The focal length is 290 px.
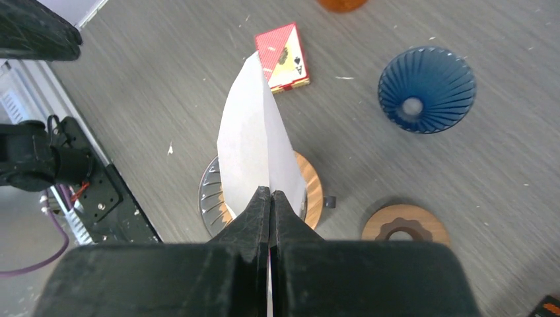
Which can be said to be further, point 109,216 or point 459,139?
point 109,216

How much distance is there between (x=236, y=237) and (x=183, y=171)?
1.292 feet

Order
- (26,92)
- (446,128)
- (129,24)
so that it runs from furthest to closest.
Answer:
(26,92) > (129,24) > (446,128)

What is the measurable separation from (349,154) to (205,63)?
273 mm

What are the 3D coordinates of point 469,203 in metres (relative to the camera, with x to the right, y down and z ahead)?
(0.238, 0.051, 0.348)

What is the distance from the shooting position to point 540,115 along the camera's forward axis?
1.111ft

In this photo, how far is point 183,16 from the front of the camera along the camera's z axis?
0.486m

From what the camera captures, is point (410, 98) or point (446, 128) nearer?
point (446, 128)

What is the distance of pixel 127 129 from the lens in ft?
1.613

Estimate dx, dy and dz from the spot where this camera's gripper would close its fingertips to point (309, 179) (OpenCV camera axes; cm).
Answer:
(3.8, 0.1, 15.8)

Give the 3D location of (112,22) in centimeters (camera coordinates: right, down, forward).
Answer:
(-30.5, -26.1, 52.6)

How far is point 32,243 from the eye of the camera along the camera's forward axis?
51.6 cm

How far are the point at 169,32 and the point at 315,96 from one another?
285mm

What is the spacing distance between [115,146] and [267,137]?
1.440ft

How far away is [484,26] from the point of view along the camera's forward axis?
36.4 cm

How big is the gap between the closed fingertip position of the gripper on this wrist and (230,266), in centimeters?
11.4

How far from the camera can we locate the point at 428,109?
35.5cm

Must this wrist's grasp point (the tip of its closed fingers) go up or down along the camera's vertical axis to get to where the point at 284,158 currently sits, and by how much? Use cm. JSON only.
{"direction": "up", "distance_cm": 2.0}

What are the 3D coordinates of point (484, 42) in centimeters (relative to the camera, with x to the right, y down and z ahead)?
(26.7, -15.3, 36.2)

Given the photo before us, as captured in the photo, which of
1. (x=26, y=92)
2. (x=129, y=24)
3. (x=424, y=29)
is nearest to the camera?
(x=424, y=29)

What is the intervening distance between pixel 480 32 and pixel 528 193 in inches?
8.26

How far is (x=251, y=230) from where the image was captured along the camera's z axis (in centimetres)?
9.0

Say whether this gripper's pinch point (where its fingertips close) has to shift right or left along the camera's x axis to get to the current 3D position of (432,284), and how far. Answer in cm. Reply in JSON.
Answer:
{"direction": "right", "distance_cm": 2.0}

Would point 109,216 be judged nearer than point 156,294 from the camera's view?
No

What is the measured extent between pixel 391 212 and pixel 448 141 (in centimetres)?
11.9

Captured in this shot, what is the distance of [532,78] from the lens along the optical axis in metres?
0.344

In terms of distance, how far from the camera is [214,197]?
0.293m
